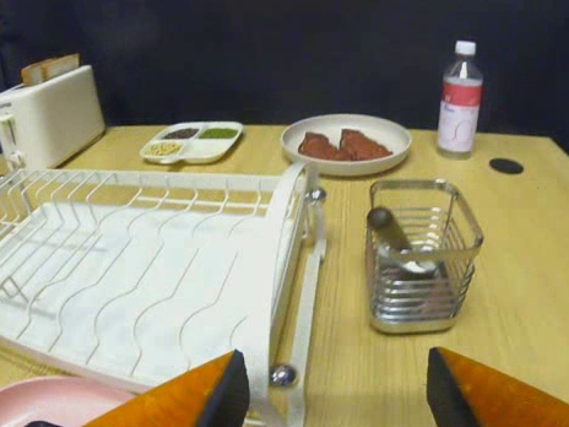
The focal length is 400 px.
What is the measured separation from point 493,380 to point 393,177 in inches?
16.36

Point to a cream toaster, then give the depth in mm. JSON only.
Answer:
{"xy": [48, 114], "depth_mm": 536}

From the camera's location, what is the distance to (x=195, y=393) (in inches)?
4.48

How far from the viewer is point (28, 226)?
0.427 metres

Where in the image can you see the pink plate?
(27, 411)

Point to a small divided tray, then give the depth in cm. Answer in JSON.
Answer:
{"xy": [193, 140], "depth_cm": 61.1}

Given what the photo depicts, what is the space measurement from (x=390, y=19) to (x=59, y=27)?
0.747 m

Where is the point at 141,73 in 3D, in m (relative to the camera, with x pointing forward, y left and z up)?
(0.759, 0.308, 0.330)

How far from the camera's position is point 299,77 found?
68.8 centimetres

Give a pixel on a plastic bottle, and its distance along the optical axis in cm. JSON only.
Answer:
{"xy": [460, 101], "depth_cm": 47.8}

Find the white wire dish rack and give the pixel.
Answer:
(112, 270)

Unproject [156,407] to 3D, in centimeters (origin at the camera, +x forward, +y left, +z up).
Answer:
(10.3, 4.0, -6.7)

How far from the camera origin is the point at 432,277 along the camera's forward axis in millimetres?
239

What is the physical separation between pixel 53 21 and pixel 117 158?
20.72 inches

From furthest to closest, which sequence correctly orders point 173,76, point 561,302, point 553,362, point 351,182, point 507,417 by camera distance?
point 173,76 > point 351,182 > point 561,302 > point 553,362 > point 507,417

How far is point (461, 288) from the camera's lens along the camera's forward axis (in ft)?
0.790

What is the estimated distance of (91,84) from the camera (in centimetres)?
63.6

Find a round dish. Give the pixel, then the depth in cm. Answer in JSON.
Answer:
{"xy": [347, 142], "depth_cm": 55.8}

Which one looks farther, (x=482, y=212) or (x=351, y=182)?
(x=351, y=182)

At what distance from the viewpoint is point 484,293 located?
0.302 m

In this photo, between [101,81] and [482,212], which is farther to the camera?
[101,81]

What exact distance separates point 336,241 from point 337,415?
19.9 centimetres

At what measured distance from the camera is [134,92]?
789 millimetres
